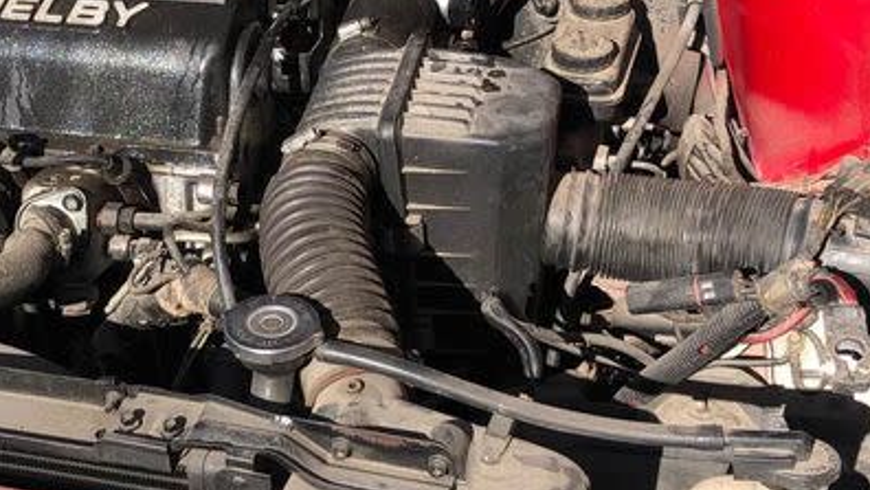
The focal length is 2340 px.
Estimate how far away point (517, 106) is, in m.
1.721
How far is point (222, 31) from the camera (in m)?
1.768
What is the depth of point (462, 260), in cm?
174.7
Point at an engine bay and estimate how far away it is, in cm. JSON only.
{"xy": [212, 172], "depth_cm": 178.5}
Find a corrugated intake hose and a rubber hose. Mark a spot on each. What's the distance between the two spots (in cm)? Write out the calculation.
Corrugated intake hose: pixel (675, 227), depth ~ 170.0 cm
Rubber hose: pixel (570, 416), depth ~ 148.8 cm
Gap across the image ~ 16.6 cm
Depth gap = 170.0 - 148.8 = 21.2 cm
Distance = sqrt(gap across the image**2 + depth gap**2) = sqrt(16.6**2 + 21.2**2) = 26.9 cm
